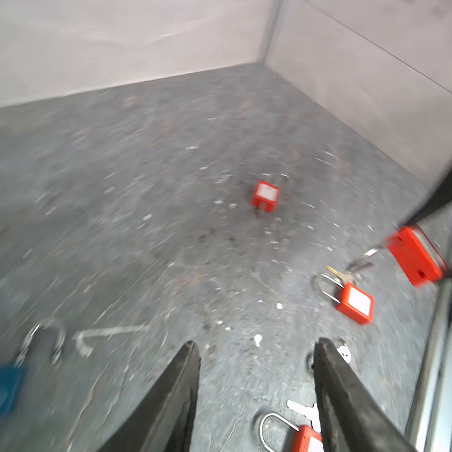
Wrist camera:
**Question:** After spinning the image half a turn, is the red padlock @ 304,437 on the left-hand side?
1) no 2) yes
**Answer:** 2) yes

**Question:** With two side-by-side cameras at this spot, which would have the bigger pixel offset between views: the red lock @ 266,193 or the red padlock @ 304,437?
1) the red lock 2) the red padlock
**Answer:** 2) the red padlock

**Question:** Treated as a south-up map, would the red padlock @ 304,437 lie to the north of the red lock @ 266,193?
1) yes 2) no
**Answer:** 1) yes

